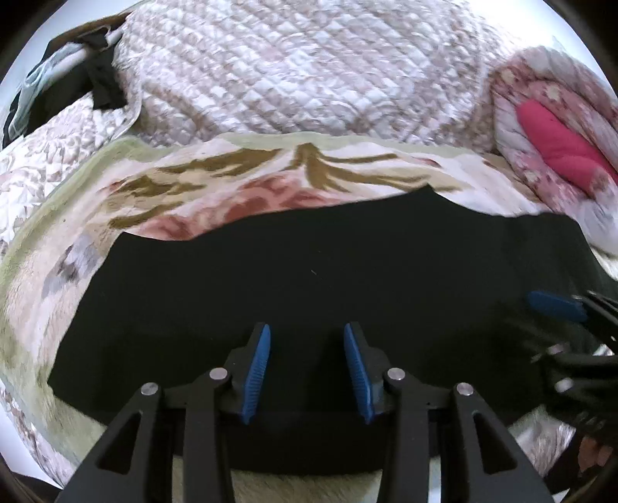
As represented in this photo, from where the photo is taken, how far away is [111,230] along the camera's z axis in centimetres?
16.9

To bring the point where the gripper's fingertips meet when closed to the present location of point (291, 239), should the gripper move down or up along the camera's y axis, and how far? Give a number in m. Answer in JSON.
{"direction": "up", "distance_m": 0.054}

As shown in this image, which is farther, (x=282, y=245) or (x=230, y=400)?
(x=282, y=245)

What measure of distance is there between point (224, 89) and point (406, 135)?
1.266ft

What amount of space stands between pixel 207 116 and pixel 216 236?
0.34 metres

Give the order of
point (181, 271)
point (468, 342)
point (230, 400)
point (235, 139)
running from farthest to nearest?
point (235, 139) > point (181, 271) > point (468, 342) > point (230, 400)

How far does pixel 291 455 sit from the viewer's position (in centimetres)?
8.5

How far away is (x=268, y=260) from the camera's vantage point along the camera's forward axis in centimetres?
16.4

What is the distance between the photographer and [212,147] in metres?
0.30

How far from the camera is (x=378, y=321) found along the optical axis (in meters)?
0.13

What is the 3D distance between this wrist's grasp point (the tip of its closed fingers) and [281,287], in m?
0.03

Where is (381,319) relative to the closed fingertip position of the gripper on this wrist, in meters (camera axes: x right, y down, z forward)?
(0.046, -0.002, 0.003)

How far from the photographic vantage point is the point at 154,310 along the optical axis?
0.13 m

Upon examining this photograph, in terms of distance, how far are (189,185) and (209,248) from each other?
0.14m

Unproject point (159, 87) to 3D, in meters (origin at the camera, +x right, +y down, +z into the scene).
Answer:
(-0.289, -0.351, 0.301)

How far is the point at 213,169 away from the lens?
0.29 meters

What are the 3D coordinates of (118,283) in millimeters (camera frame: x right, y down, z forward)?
(-143, 14, 141)

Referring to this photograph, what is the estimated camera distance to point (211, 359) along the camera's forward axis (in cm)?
11.7

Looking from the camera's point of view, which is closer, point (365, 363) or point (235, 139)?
point (365, 363)

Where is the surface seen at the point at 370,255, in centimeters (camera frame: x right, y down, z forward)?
(4.7, -0.7, 16.7)

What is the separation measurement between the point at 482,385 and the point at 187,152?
401 millimetres

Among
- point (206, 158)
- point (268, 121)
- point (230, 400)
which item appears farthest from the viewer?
point (268, 121)

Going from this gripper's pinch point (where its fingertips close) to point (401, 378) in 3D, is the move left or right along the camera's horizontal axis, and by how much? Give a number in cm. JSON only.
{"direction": "right", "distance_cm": 3.4}

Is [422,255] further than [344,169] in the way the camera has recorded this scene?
No

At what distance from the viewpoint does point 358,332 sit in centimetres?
10.7

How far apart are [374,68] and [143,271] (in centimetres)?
50.1

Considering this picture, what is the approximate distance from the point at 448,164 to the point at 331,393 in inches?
16.28
